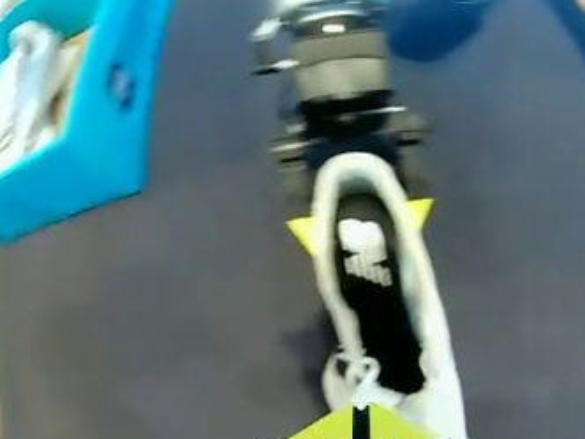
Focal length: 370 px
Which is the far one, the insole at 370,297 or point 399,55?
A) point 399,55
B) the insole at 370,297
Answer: A
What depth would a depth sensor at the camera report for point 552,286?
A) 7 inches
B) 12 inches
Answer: B
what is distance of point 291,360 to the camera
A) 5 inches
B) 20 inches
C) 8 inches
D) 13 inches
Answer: D
